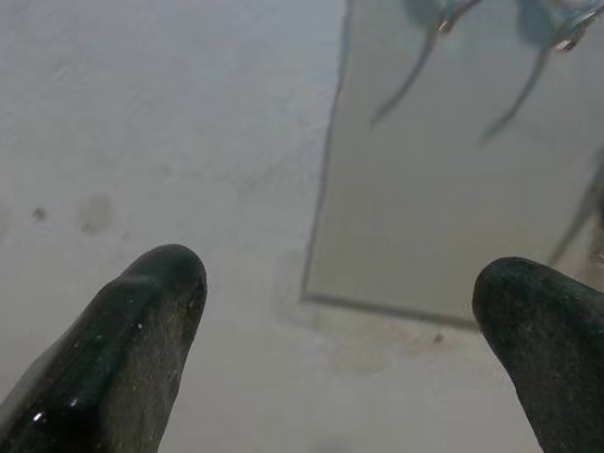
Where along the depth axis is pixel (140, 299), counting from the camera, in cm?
7.2
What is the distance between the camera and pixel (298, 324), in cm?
29.0
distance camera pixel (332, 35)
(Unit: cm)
24.3
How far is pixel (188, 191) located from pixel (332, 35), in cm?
12.5
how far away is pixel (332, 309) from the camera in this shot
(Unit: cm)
28.4
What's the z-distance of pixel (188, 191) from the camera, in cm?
27.5
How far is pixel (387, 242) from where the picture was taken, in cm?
26.8
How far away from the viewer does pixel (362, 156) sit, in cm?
25.7
